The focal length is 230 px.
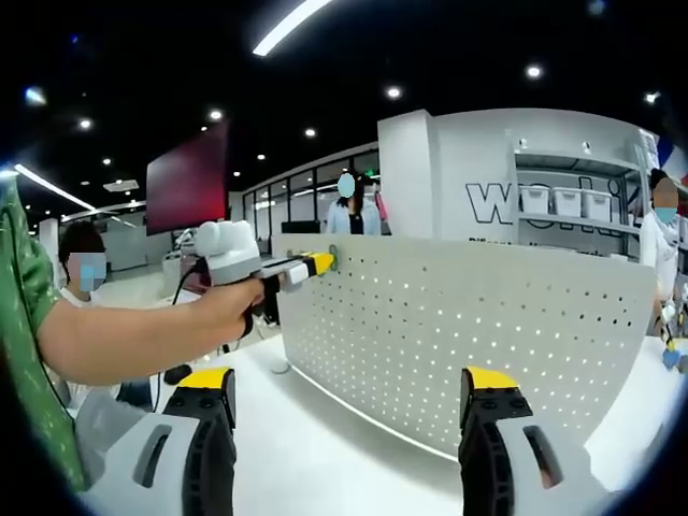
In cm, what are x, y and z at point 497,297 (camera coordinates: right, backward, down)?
(16.4, -21.0, 3.4)

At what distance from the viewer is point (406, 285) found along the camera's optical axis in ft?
0.971

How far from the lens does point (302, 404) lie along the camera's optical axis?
440 millimetres

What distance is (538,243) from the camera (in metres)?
1.783

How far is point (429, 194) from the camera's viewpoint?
237.1cm

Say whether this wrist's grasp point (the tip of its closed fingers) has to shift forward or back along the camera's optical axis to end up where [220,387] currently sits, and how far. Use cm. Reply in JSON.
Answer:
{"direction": "back", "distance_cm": 4.8}

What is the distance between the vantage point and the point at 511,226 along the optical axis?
78.77 inches

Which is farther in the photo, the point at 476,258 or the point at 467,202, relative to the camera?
the point at 467,202

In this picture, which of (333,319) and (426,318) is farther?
(333,319)

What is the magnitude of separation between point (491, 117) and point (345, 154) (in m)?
2.785

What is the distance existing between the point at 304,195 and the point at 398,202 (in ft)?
9.077

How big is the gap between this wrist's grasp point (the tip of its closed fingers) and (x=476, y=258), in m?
0.173

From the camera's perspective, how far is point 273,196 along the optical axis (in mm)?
5410

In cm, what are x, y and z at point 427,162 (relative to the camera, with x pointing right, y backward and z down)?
(91.2, -230.8, -118.6)

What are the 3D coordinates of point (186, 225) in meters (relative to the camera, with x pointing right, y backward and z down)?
(-0.586, -0.664, -0.148)

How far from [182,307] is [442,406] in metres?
0.370

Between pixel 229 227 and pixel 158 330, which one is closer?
pixel 158 330

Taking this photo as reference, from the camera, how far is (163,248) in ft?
14.089

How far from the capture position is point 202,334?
0.200 meters

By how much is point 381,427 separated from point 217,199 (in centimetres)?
74.7

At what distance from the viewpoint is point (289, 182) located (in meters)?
5.089

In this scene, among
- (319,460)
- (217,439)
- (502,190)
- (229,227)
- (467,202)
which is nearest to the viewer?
(217,439)

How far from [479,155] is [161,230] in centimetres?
292.2

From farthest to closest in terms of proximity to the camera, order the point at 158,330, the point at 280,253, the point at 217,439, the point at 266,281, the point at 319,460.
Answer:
the point at 280,253
the point at 319,460
the point at 266,281
the point at 158,330
the point at 217,439

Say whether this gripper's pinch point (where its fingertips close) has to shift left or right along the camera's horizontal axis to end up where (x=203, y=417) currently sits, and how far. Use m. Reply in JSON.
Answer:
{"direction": "left", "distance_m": 0.064}

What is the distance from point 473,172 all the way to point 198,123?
383.8cm

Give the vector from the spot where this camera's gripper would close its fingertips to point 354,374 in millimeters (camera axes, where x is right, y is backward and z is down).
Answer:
(1, -272, 152)
